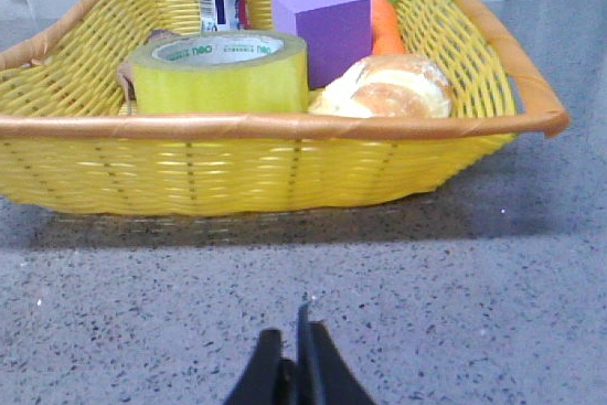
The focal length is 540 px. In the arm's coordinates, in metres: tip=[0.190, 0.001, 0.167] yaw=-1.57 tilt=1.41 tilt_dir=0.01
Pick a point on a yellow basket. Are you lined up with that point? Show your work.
Yellow basket: at (266, 171)
Where the gripper would land if lowered straight down: below the picture
Offset right in the picture ≈ -0.013 m
Offset up in the picture ≈ 0.145 m
Picture right, in the arm's axes = (cos(yaw), sin(yaw)) = (cos(-1.57), sin(-1.57)) = (0.001, -1.000)
Picture up, in the arm's axes = (-sin(yaw), cos(yaw)) = (1.000, 0.001)
Move = offset right * picture right + offset up * picture up = -0.013 * (0.001, -1.000) + 0.145 * (1.000, 0.001) = (0.145, 0.013) m
Target = tip + move = (0.190, 0.001) + (0.145, 0.013) = (0.335, 0.014) m
Length of the move = sqrt(0.145^2 + 0.013^2) = 0.146 m
Lined up (within 0.02 m)? 0.146 >= 0.02, so no
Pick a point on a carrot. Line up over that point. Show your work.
Carrot: at (385, 18)
Where the gripper would land if lowered straight down: below the picture
Offset right in the picture ≈ 0.079 m
Offset up in the picture ≈ 0.376 m
Picture right, in the arm's axes = (cos(yaw), sin(yaw)) = (cos(-1.57), sin(-1.57)) = (0.001, -1.000)
Picture up, in the arm's axes = (-sin(yaw), cos(yaw)) = (1.000, 0.001)
Move = offset right * picture right + offset up * picture up = 0.079 * (0.001, -1.000) + 0.376 * (1.000, 0.001) = (0.376, -0.079) m
Target = tip + move = (0.190, 0.001) + (0.376, -0.079) = (0.566, -0.078) m
Length of the move = sqrt(0.376^2 + (-0.079)^2) = 0.384 m
Already lined up (within 0.02 m)? 0.384 >= 0.02, so no
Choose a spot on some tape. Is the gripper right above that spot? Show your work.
Tape: at (222, 73)
Where the gripper would land if lowered straight down: below the picture
Offset right in the picture ≈ -0.036 m
Offset up in the picture ≈ 0.214 m
Picture right, in the arm's axes = (cos(yaw), sin(yaw)) = (cos(-1.57), sin(-1.57)) = (0.001, -1.000)
Picture up, in the arm's axes = (-sin(yaw), cos(yaw)) = (1.000, 0.001)
Move = offset right * picture right + offset up * picture up = -0.036 * (0.001, -1.000) + 0.214 * (1.000, 0.001) = (0.214, 0.036) m
Target = tip + move = (0.190, 0.001) + (0.214, 0.036) = (0.404, 0.037) m
Length of the move = sqrt(0.214^2 + 0.036^2) = 0.217 m
Lined up (within 0.02 m)? 0.217 >= 0.02, so no
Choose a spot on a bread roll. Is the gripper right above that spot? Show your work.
Bread roll: at (386, 88)
Where the gripper would land if lowered straight down: below the picture
Offset right in the picture ≈ 0.051 m
Offset up in the picture ≈ 0.198 m
Picture right, in the arm's axes = (cos(yaw), sin(yaw)) = (cos(-1.57), sin(-1.57)) = (0.001, -1.000)
Picture up, in the arm's axes = (-sin(yaw), cos(yaw)) = (1.000, 0.001)
Move = offset right * picture right + offset up * picture up = 0.051 * (0.001, -1.000) + 0.198 * (1.000, 0.001) = (0.198, -0.051) m
Target = tip + move = (0.190, 0.001) + (0.198, -0.051) = (0.388, -0.050) m
Length of the move = sqrt(0.198^2 + (-0.051)^2) = 0.204 m
Lined up (within 0.02 m)? 0.204 >= 0.02, so no
